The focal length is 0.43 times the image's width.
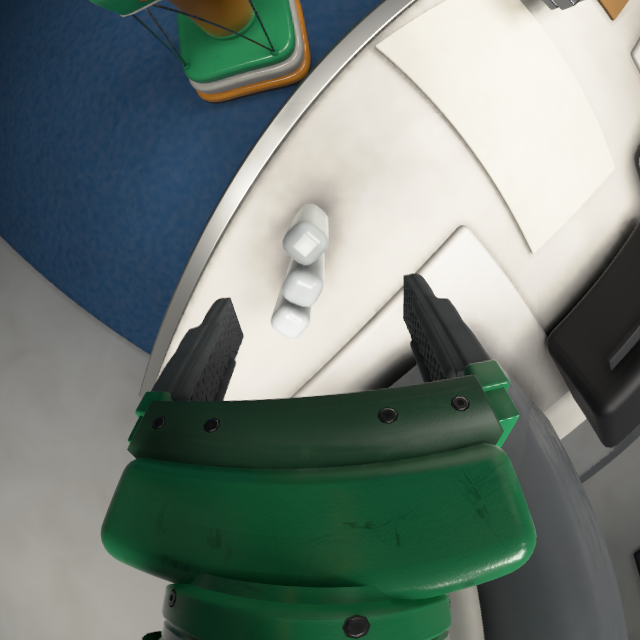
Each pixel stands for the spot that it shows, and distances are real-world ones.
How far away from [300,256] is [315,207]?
0.095 metres

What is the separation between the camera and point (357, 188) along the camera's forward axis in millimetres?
304

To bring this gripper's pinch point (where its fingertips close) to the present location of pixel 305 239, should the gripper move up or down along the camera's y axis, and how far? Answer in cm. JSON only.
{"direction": "up", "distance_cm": 5.9}

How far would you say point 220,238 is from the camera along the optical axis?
13.13 inches

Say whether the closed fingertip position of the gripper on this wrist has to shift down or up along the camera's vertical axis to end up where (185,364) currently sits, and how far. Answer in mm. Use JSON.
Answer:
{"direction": "down", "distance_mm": 25}

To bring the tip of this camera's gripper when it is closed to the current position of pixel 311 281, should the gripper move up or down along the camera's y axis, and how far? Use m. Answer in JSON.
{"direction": "up", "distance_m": 0.027}

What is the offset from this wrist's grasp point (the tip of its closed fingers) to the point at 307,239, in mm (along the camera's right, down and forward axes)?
(-9, -59, 68)

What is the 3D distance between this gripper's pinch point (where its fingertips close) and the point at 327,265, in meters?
0.216

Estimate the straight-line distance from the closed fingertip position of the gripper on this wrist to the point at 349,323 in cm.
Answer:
25.9

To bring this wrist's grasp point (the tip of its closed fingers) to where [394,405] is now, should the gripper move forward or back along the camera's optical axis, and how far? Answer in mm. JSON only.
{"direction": "back", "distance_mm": 92}

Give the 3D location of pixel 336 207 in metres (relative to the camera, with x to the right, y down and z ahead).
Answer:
(0.020, -0.137, 0.318)

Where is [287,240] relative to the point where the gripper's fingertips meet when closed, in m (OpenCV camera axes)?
(-0.026, -0.060, 0.072)

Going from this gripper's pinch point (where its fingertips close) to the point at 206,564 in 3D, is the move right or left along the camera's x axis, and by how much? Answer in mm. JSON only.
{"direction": "left", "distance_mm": 19}

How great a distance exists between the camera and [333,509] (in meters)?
0.042

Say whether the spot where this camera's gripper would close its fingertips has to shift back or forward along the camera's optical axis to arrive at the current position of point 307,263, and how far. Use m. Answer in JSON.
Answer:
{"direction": "forward", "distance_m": 0.083}

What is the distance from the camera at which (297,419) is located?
0.062 metres

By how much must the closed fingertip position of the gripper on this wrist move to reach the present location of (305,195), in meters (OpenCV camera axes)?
(-0.016, -0.142, 0.157)

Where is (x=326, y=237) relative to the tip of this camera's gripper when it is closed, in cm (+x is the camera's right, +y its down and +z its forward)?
(0.7, -6.3, 7.6)

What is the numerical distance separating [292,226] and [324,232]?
0.028m

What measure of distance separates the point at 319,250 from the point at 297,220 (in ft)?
0.120
